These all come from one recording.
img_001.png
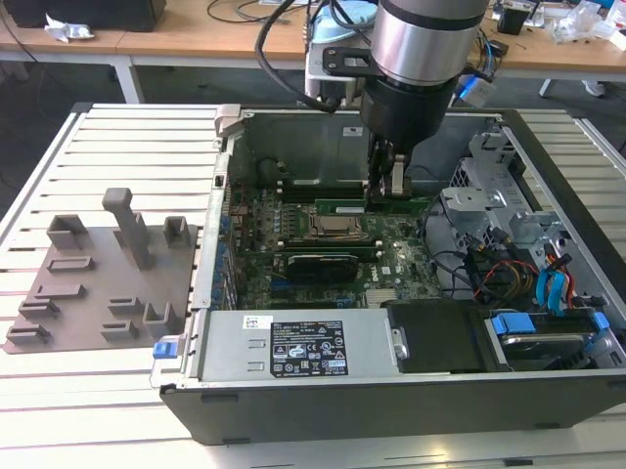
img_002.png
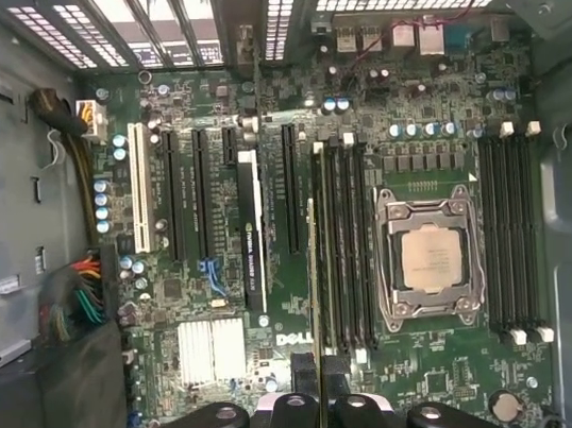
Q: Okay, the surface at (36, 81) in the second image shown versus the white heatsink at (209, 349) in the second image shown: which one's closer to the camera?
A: The surface at (36, 81) in the second image shown
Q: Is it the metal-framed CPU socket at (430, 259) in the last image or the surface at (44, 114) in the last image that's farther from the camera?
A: The metal-framed CPU socket at (430, 259) in the last image
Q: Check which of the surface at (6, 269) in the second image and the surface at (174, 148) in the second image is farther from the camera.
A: The surface at (174, 148) in the second image
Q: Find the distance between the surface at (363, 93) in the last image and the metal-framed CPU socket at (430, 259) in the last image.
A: Roughly 5.0 inches
